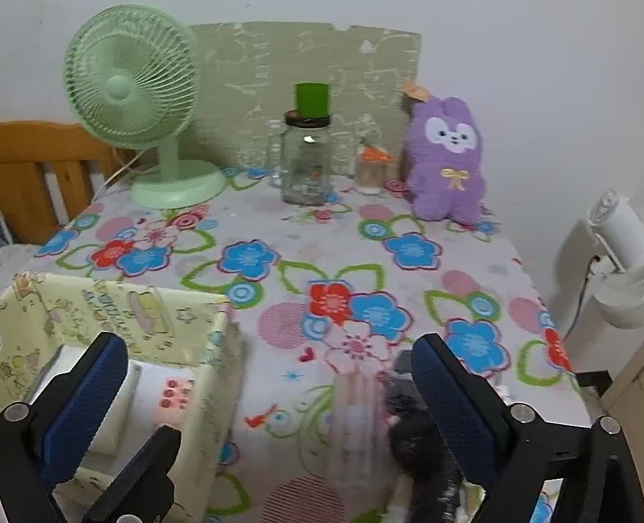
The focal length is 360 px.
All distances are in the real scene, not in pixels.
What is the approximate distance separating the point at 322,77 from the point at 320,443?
0.558 m

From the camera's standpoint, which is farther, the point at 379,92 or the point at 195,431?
the point at 379,92

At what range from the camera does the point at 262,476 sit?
22.9cm

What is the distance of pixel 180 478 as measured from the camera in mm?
140

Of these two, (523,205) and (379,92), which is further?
(523,205)

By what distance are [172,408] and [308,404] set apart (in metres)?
0.111

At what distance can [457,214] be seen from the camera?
0.538 metres

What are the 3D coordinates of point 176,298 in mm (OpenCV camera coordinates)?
(-103, 27, 241)

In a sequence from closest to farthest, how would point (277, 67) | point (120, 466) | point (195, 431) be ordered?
point (195, 431) < point (120, 466) < point (277, 67)

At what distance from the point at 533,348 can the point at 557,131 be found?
49.0cm

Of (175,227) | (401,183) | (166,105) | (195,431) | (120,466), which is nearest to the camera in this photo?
(195,431)

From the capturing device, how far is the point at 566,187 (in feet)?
2.124

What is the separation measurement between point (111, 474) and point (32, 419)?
205mm

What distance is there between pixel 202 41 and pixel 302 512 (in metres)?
0.687

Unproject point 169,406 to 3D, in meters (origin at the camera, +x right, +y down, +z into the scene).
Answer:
(-0.115, 0.117, 0.247)

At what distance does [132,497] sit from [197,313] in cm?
18.0

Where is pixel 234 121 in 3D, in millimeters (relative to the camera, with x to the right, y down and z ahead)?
(-161, -263, 625)

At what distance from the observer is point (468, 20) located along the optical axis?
1.588 ft

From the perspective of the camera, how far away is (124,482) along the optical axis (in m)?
0.075

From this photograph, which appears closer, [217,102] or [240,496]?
[240,496]

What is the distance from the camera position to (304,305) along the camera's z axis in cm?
38.3

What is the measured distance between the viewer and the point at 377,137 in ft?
2.065

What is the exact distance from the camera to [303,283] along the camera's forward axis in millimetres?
410
